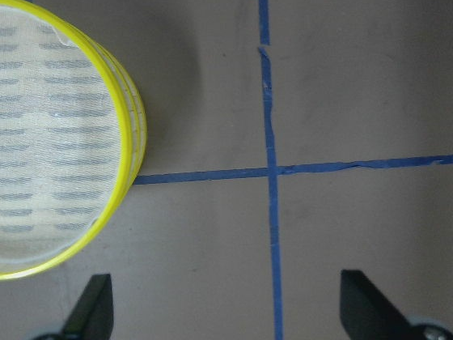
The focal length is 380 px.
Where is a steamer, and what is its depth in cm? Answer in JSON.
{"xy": [17, 138], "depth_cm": 32.2}
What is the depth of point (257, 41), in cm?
39.0
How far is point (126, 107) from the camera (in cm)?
29.0
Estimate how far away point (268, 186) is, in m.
0.41
